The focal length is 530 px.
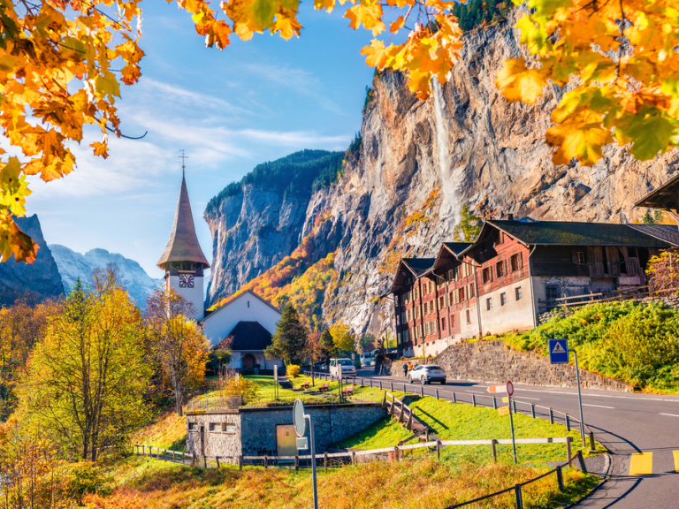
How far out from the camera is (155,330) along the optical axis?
149 ft

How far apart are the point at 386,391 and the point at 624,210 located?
52.0 meters

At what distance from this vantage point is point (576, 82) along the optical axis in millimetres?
66083

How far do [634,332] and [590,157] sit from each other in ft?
89.9

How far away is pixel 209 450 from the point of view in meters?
32.1

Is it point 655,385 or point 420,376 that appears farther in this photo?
point 420,376

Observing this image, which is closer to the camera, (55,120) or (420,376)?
(55,120)

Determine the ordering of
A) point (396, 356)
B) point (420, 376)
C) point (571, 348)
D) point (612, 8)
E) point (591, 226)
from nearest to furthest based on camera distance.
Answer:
1. point (612, 8)
2. point (571, 348)
3. point (420, 376)
4. point (591, 226)
5. point (396, 356)

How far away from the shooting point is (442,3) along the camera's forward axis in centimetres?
355

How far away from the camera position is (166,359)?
44.3m

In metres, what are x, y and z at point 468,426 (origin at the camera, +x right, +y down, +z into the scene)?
(5.26, 7.07, 21.98)

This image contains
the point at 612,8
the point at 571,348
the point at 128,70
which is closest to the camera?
the point at 612,8

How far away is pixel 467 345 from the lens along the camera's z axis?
4155cm

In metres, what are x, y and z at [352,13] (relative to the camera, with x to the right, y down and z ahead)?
(0.08, -1.53, 3.37)

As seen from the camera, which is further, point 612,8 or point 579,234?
point 579,234

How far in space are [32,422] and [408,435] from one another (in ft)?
69.6

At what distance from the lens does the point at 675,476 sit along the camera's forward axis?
39.4ft

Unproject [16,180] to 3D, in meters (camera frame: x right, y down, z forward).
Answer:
(-1.82, -0.41, 2.89)

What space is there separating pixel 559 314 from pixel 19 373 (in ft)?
146

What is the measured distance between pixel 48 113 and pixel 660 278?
3600 centimetres

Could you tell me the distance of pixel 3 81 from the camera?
2791mm

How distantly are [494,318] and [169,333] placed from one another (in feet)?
90.3

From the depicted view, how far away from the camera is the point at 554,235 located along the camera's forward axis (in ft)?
136
